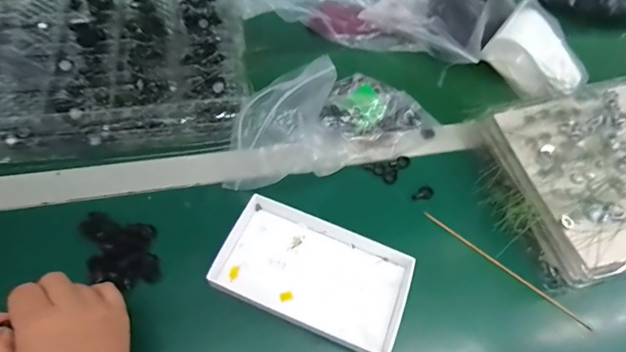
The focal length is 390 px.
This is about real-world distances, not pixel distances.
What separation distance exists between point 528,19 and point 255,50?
15.88 inches

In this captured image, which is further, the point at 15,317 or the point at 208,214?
the point at 208,214

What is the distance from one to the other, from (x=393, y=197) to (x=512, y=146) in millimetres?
142

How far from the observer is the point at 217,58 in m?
0.491

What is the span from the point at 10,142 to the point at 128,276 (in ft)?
0.671

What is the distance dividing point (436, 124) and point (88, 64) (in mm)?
440

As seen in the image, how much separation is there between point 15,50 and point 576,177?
66.6 cm

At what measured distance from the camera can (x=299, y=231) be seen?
0.406 meters

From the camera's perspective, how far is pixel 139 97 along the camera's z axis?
45.2 cm

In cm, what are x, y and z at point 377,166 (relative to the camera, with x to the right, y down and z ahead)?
(7.8, -1.1, 46.6)

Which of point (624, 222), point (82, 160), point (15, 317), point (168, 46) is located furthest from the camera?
point (168, 46)

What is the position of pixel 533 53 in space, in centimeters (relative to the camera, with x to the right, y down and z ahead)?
(30.4, -16.8, 52.8)

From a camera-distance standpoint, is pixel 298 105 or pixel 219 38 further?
pixel 219 38

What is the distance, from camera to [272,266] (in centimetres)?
38.7

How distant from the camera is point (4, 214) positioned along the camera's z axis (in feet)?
1.313

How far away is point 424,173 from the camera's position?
46.2cm

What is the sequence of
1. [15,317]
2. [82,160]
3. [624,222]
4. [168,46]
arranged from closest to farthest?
[15,317], [624,222], [82,160], [168,46]

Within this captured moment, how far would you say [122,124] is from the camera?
43.3cm

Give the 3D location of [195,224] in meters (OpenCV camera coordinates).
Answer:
(-0.124, 0.052, 0.408)

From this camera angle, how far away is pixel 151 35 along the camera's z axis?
1.705 feet

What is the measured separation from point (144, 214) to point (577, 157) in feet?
1.537

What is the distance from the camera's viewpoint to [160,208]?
412mm
